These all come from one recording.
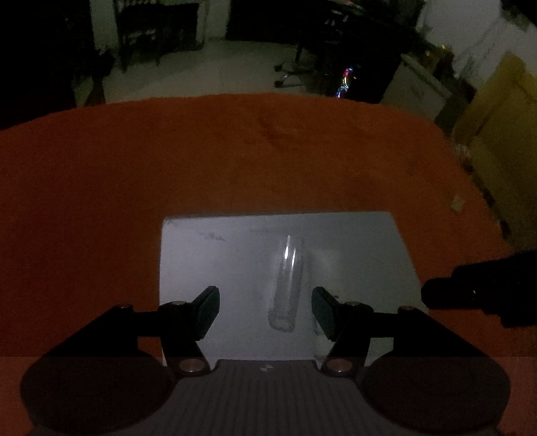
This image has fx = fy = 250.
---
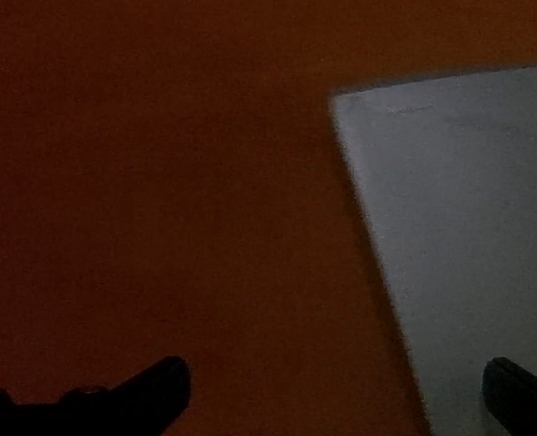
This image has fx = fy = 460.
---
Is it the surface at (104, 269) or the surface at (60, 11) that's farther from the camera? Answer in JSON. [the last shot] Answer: {"answer": "surface at (60, 11)"}
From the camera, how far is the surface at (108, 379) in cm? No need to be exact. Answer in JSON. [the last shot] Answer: {"answer_cm": 24}
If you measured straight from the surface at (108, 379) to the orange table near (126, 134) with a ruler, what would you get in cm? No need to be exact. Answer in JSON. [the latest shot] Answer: {"answer_cm": 16}
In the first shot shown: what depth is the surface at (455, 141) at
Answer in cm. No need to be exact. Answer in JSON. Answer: {"answer_cm": 65}
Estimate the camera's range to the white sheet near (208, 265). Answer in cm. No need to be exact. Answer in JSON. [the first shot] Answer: {"answer_cm": 33}
